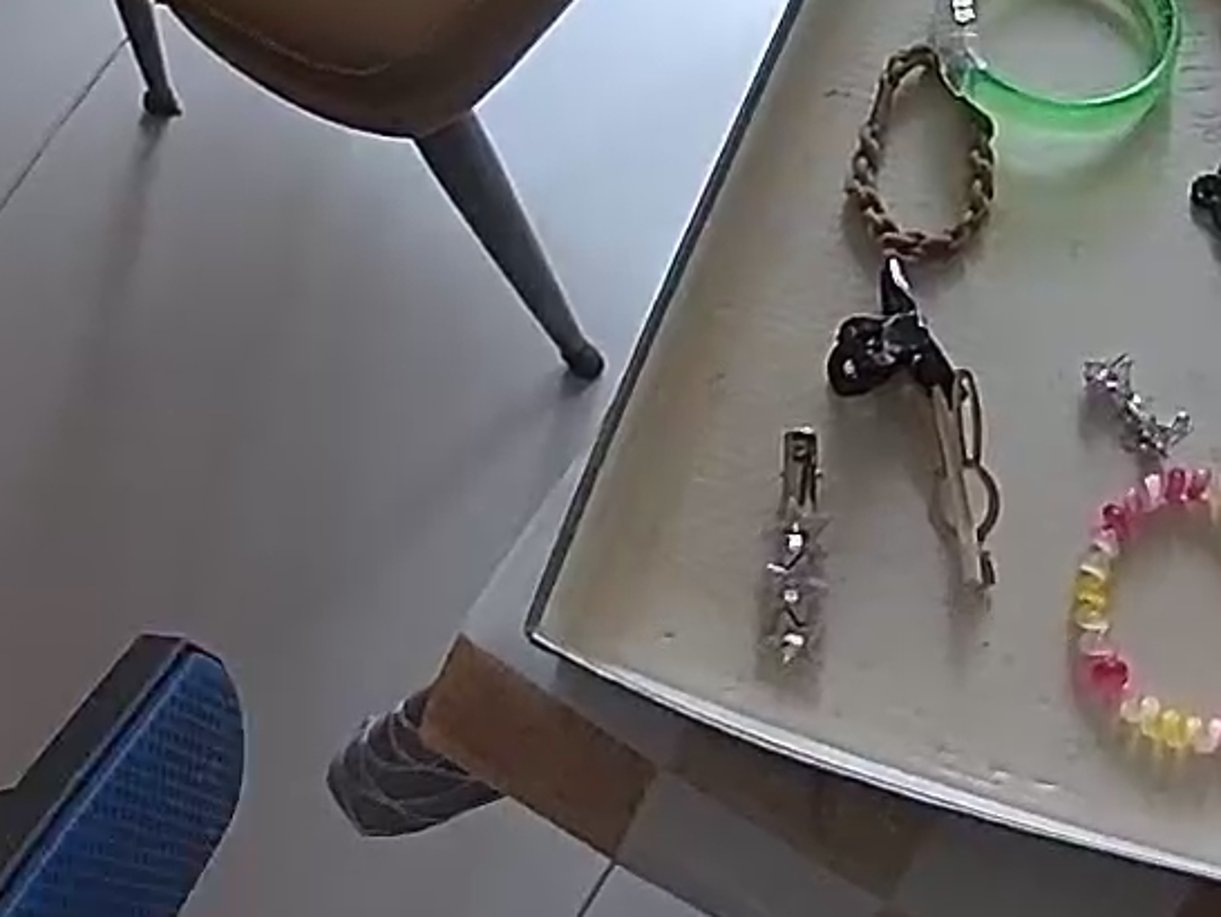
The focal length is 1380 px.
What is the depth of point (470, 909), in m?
0.828
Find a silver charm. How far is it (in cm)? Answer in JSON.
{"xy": [799, 546], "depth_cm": 34.5}
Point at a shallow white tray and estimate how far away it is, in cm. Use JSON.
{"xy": [935, 687], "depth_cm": 33.5}
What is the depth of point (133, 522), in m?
0.939
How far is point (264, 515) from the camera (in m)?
0.940
